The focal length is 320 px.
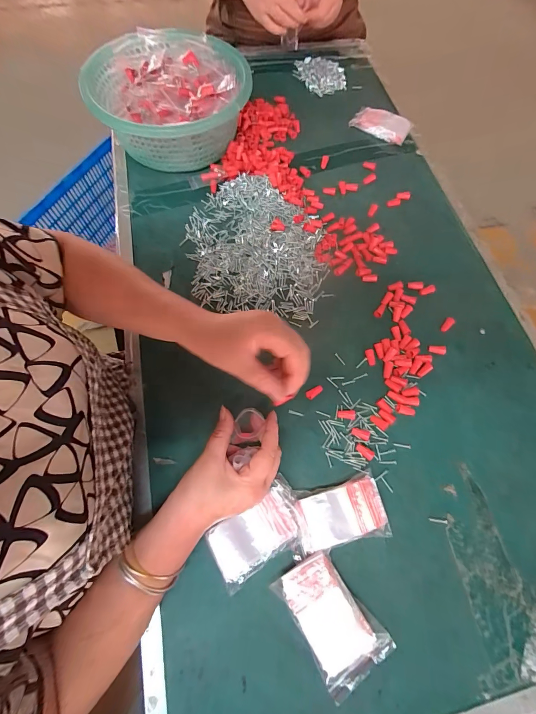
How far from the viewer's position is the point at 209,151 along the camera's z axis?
56.2 cm

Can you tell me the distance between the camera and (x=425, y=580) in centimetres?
35.2

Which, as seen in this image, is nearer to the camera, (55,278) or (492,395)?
(55,278)

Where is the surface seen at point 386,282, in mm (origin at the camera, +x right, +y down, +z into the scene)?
(187, -117, 498)

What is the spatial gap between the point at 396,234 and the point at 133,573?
589 mm

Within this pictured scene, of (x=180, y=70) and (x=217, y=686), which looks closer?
(x=217, y=686)

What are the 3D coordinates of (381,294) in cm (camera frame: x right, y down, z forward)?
(17.6, -9.7, 49.1)

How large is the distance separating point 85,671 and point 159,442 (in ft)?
0.678

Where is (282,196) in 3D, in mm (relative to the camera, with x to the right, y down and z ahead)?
(26, -281, 551)

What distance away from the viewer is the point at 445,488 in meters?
0.385

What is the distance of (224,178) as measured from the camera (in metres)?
0.572

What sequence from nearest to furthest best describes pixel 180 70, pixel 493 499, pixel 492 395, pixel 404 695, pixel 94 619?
pixel 94 619 < pixel 404 695 < pixel 493 499 < pixel 492 395 < pixel 180 70

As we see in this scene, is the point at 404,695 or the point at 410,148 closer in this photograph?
the point at 404,695

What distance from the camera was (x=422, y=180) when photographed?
0.602 metres

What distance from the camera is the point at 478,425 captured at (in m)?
0.414

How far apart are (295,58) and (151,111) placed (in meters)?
0.425

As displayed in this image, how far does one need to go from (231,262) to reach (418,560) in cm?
47.0

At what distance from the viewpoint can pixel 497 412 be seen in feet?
1.389

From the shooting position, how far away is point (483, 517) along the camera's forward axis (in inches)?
14.83

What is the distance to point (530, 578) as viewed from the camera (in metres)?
0.358

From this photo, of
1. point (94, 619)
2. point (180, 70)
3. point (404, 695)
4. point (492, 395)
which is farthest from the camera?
point (180, 70)

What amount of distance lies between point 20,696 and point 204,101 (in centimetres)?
74.8

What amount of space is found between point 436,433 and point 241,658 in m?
0.331
